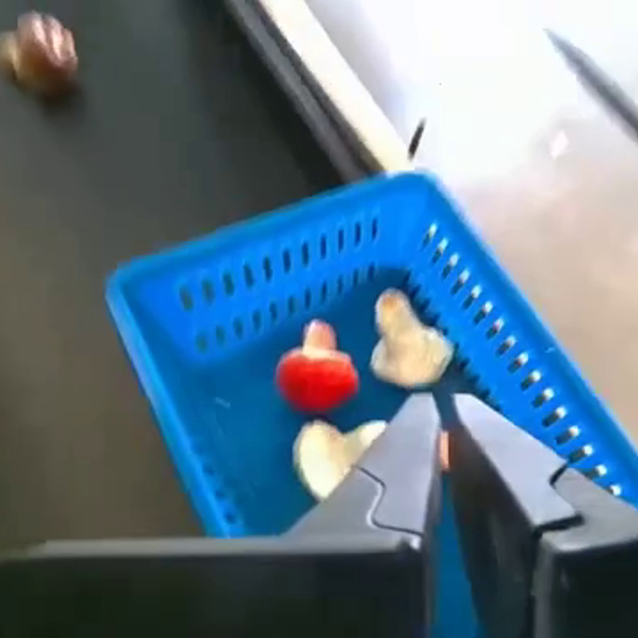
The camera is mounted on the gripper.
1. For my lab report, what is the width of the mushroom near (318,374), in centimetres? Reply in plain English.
Width-wise, the mushroom near (318,374) comes in at 2.4 cm.
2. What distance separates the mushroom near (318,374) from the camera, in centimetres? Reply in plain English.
In camera coordinates, the mushroom near (318,374) has a depth of 19.6 cm.
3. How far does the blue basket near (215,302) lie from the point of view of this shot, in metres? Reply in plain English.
Measured from the camera, the blue basket near (215,302) is 0.192 m away.
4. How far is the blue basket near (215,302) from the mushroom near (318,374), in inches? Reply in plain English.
The blue basket near (215,302) and the mushroom near (318,374) are 1.6 in apart.
